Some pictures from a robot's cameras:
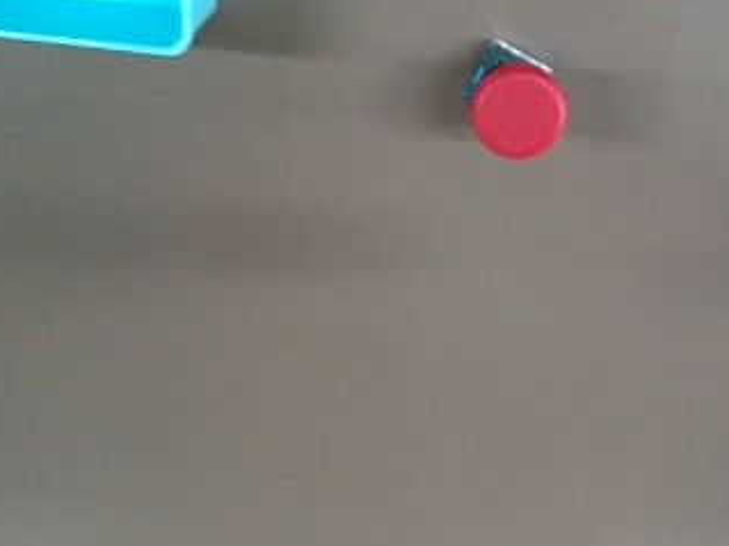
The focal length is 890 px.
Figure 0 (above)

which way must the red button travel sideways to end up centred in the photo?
left
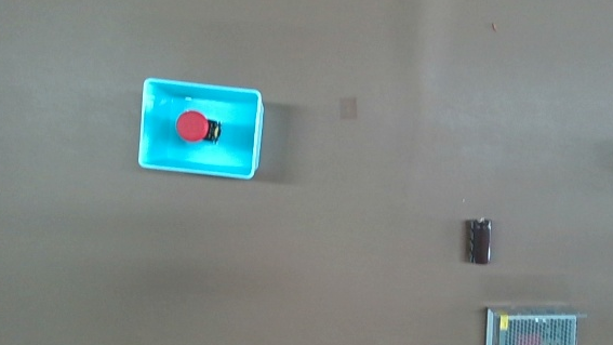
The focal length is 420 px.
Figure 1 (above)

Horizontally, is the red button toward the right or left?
left
